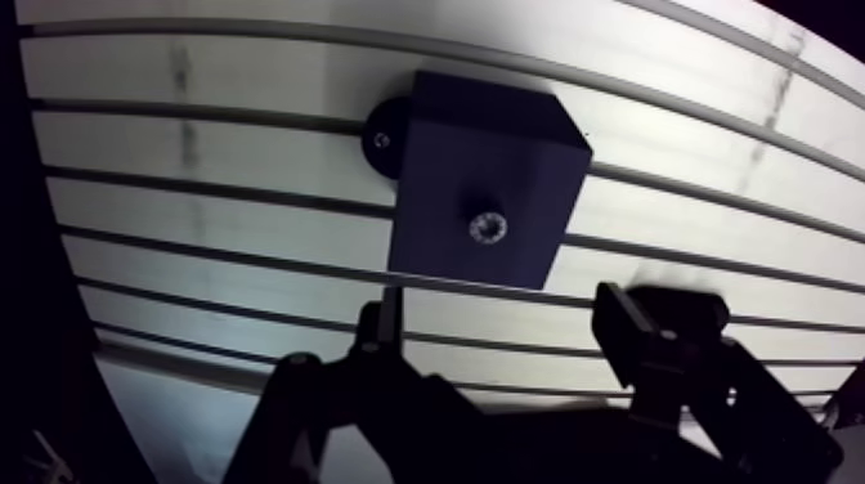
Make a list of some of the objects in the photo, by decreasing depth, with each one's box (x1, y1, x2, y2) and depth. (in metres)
black round disc: [362, 97, 411, 180], 0.245 m
dark blue box: [389, 72, 592, 290], 0.187 m

